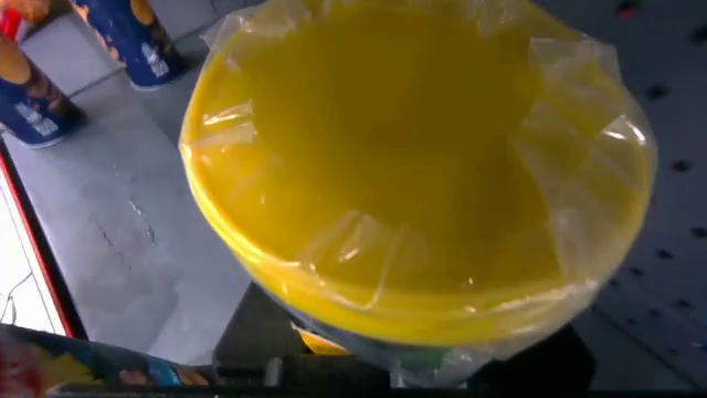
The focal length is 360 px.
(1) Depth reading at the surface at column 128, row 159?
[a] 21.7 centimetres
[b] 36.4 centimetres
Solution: [b]
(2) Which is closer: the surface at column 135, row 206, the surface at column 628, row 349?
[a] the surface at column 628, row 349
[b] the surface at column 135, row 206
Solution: [a]
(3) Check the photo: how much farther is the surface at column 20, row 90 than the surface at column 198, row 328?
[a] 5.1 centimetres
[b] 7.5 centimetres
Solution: [b]
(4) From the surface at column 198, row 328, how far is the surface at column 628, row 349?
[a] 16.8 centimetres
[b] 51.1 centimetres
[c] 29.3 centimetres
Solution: [c]
